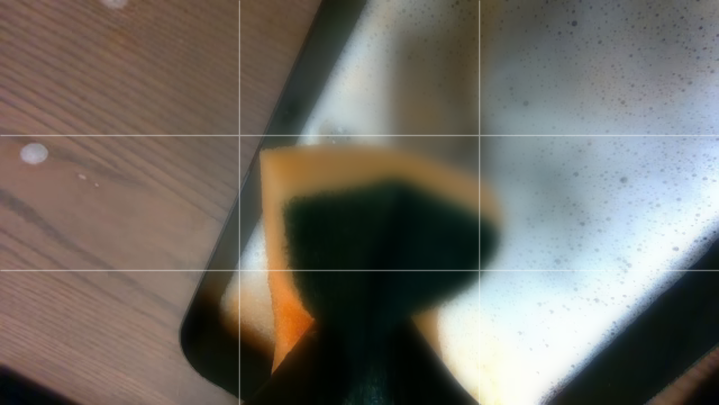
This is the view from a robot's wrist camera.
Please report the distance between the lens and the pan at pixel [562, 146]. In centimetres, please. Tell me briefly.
Looks like 15.4 cm.
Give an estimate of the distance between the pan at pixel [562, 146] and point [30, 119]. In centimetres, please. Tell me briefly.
It's about 27.6 cm.
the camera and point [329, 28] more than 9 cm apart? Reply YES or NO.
YES.
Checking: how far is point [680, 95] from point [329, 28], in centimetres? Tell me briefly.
Just about 14.3 cm.
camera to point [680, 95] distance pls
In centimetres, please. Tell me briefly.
14.0 cm, roughly.
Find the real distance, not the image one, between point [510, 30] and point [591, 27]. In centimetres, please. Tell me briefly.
~3.0 cm
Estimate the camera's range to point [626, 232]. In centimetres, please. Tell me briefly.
Its depth is about 16.0 cm.
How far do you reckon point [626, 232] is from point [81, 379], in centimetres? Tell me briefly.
35.8 cm
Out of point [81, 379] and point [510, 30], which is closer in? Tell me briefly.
Point [510, 30], it seems.
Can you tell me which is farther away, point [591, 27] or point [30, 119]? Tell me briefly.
That would be point [30, 119].
